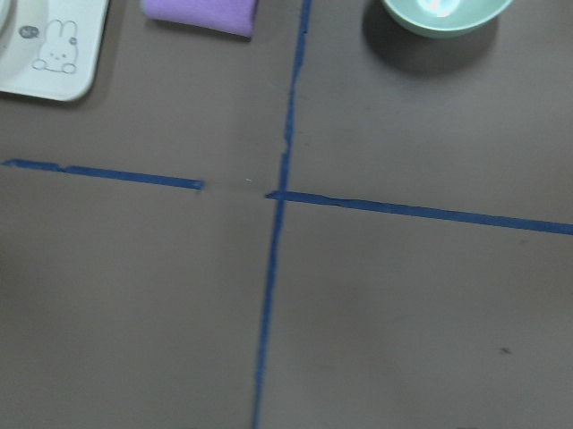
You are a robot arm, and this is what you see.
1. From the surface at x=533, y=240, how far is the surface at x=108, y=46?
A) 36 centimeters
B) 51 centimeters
B) 51 centimeters
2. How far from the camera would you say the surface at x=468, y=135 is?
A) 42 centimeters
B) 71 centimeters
A) 42 centimeters
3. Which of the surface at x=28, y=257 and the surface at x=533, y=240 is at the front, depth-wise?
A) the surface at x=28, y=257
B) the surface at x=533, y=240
B) the surface at x=533, y=240
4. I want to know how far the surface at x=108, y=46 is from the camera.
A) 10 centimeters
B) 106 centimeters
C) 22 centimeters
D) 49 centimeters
D) 49 centimeters
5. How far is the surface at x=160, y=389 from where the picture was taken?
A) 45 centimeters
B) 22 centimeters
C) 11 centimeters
A) 45 centimeters
